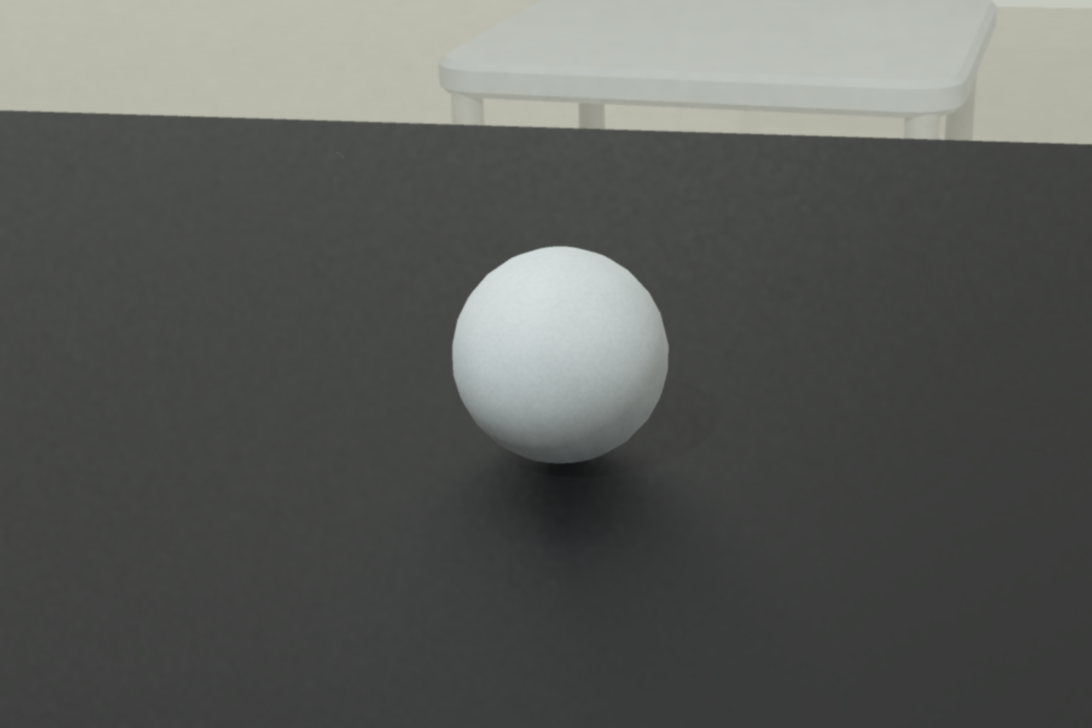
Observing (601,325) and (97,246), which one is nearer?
(601,325)

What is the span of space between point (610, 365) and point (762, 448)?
45 mm

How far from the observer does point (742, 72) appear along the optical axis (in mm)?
1420

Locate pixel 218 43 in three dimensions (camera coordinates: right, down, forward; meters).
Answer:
(-0.743, -0.730, 4.055)

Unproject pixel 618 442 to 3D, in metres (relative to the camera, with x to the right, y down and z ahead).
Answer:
(0.014, 0.015, 0.348)

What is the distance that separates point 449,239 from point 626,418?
0.172m

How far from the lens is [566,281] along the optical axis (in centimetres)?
33.7

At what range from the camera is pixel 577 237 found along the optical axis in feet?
1.645

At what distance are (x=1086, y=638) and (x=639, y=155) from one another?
32.3 cm

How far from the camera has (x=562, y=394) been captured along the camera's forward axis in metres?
0.334

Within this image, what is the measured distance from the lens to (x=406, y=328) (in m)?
0.434

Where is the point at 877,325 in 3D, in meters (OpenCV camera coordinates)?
(0.080, -0.009, 0.429)

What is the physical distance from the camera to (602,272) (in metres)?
0.342

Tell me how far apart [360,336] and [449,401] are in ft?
0.161

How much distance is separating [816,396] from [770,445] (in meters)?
0.029

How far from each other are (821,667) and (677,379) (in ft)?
0.412

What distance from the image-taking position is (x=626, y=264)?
1.566ft

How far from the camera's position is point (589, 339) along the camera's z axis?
13.13 inches

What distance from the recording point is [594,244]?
495mm
